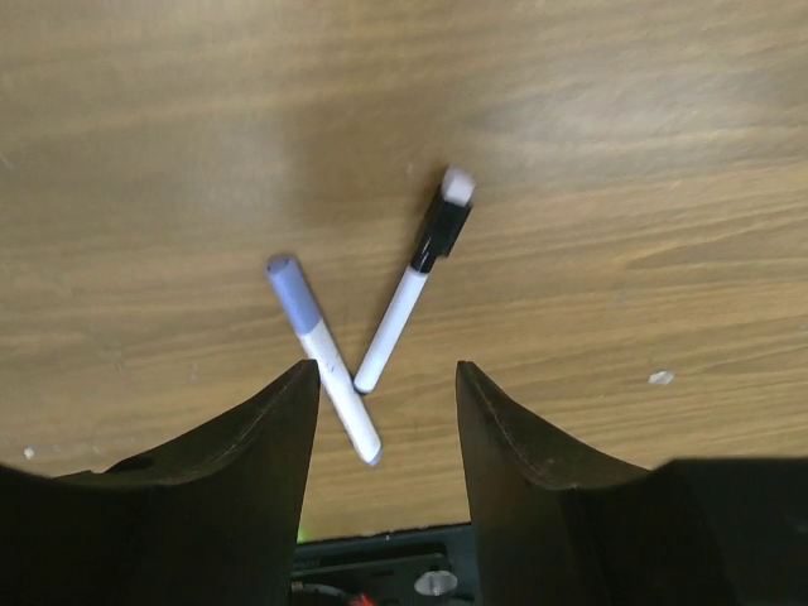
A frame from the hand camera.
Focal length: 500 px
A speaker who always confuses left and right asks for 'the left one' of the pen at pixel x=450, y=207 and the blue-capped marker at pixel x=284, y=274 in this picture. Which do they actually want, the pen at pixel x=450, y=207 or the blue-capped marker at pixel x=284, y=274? the pen
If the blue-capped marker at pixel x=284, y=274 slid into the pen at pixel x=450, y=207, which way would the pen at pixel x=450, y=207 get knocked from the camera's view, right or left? right
